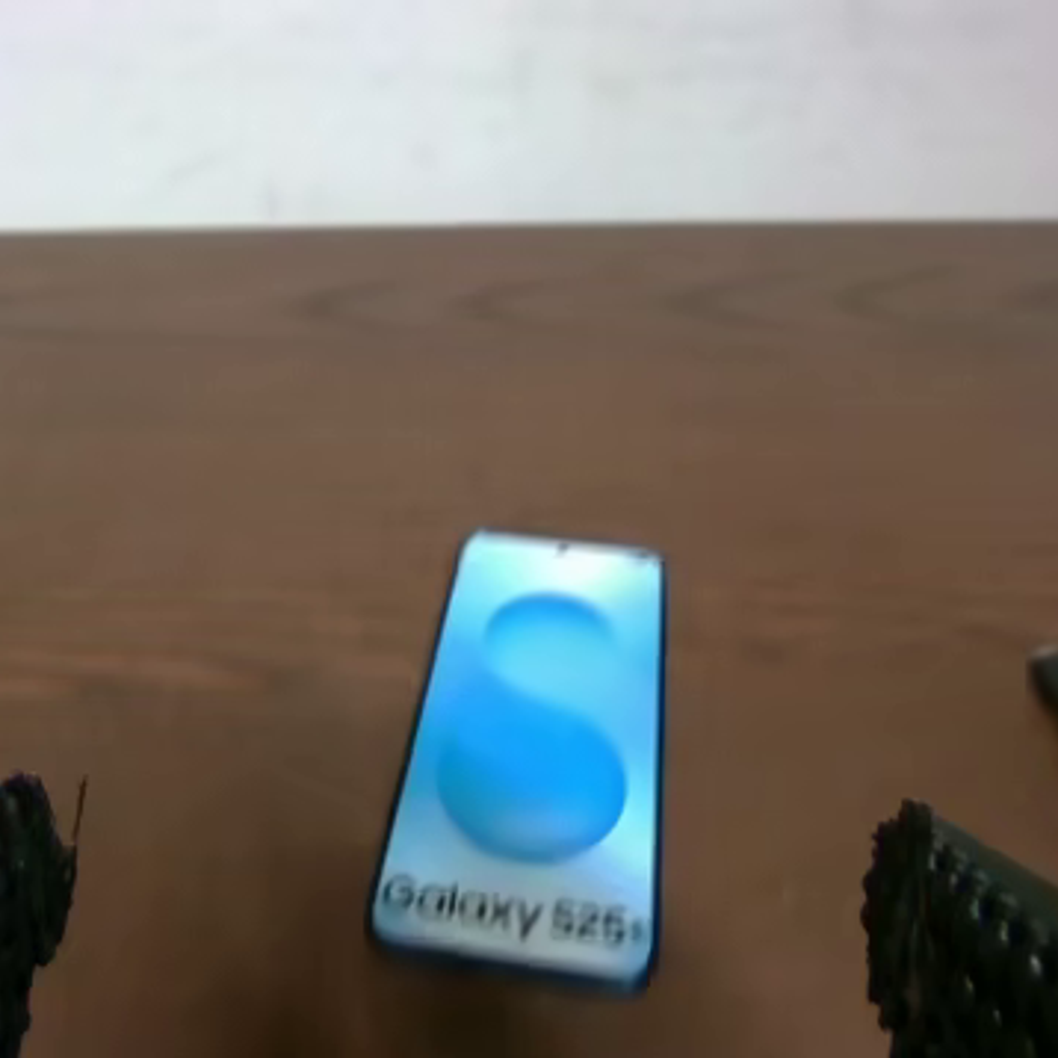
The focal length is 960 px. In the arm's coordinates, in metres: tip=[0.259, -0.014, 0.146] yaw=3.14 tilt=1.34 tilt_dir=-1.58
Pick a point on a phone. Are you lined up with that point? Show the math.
Phone: pixel (524, 746)
Spot straight below the gripper: below the image
Gap right in the image ~ 0.022 m
Gap up in the image ~ 0.125 m
Image right, in the arm's axes = (cos(yaw), sin(yaw)) = (cos(3.14), sin(3.14)) = (-1.000, 0.002)
Image up, in the arm's axes = (-sin(yaw), cos(yaw)) = (-0.002, -1.000)
Move = gap right * image right + gap up * image up = 0.022 * (-1.000, 0.002) + 0.125 * (-0.002, -1.000) = (-0.022, -0.125) m
Target = tip + move = (0.259, -0.014) + (-0.022, -0.125) = (0.237, -0.139) m
Length of the move = sqrt((-0.022)**2 + (-0.125)**2) = 0.127 m
Lined up (within 0.02 m)? 0.127 >= 0.02, so no
